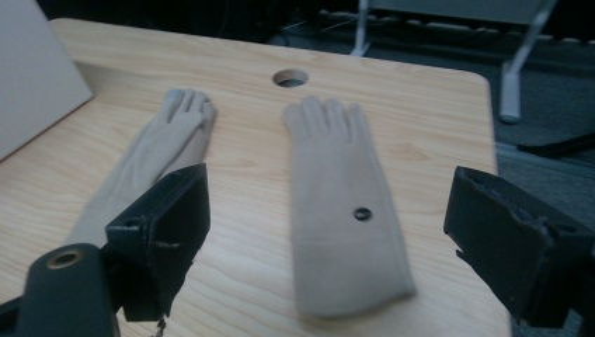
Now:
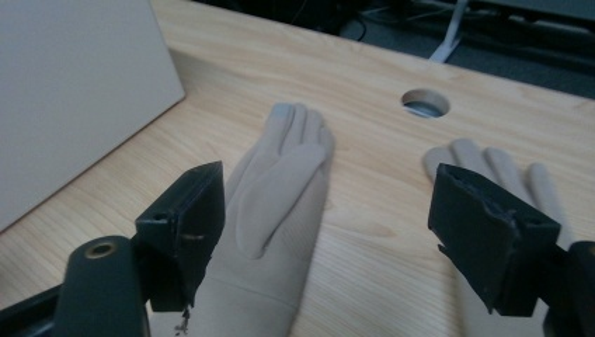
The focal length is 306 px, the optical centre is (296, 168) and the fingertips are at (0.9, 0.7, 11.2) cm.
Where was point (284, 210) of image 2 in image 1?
[172, 160]
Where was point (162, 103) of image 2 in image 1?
[70, 103]
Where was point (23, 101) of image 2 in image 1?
out of view
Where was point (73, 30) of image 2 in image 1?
out of view
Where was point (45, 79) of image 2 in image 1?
out of view
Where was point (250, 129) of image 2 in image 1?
[149, 113]
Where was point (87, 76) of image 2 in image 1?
out of view
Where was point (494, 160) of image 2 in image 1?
[327, 106]
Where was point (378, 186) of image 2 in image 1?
[247, 136]
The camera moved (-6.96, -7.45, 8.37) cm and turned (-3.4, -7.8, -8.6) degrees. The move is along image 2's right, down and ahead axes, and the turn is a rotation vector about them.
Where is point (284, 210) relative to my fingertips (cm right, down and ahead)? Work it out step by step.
Match in image 1: (172, 160)
Lens distortion: small
Corrected for the turn = (172, 160) rotated by (3.4, 7.8, 8.6) degrees = (221, 128)
Parallax in y = 128 - 210 = -82 px
Pixels from centre = 128 - 168 = -40 px
Depth = (focal length * move down - pixels from centre * move ahead) / parallax = (306 * (-7.45) - (-40) * 8.37) / (-82) = (-2279.7 - (-334.8)) / (-82) = -1944.9 / (-82) = 23.7 cm
Right of the camera = (x - centre x) * depth / focal length = (284 - 296) * 23.7 / 306 = -0.9 cm
Down from the camera = (y - centre y) * depth / focal length = (210 - 168) * 23.7 / 306 = 3.3 cm
Offset = (right, down, depth) - fingertips = (-0.9, 3.3, 23.7) - (0.9, 0.7, 11.2) = (-1.8, 2.6, 12.5) cm
Between the fingers? no
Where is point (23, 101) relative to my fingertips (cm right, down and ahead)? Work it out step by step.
Match in image 1: out of view, so can't triangulate
Depth by eye ~ 21.9 cm
Right of the camera ~ -19.8 cm
Down from the camera ~ -4.8 cm
Offset = (right, down, depth) - fingertips = (-19.8, -4.8, 21.9) - (0.9, 0.7, 11.2) = (-20.7, -5.5, 10.7) cm
Between the fingers? no
